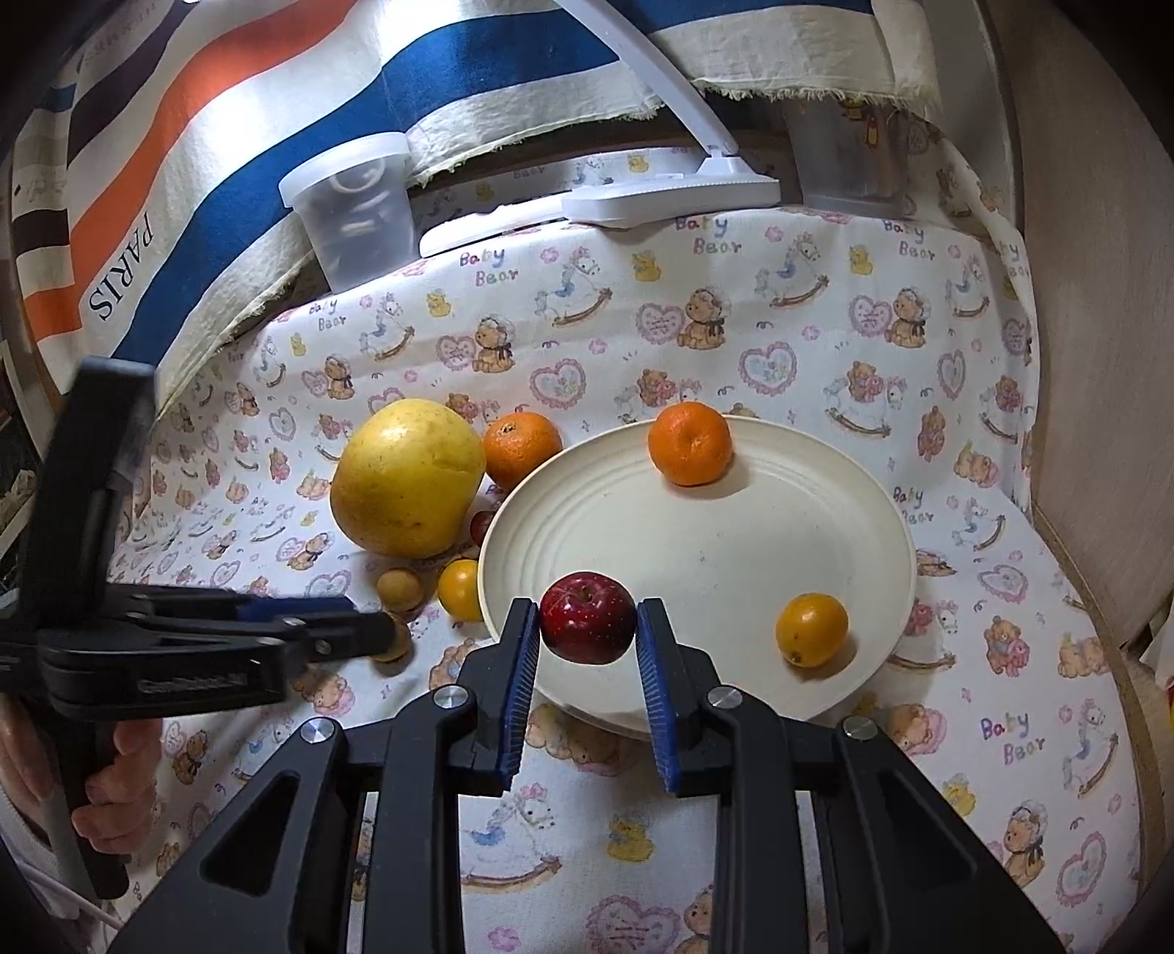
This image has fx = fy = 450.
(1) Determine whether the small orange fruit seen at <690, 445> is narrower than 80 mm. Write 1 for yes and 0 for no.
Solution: 1
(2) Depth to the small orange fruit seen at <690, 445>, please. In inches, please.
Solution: 9.0 in.
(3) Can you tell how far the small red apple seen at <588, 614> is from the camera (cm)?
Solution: 11.4 cm.
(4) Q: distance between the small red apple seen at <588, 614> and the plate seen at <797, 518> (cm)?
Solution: 14.3 cm.
